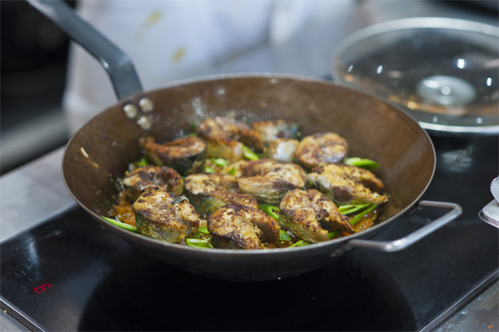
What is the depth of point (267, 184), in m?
0.797
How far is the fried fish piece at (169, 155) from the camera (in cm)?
84.8
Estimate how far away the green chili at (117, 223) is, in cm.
75.2
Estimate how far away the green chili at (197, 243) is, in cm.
73.5
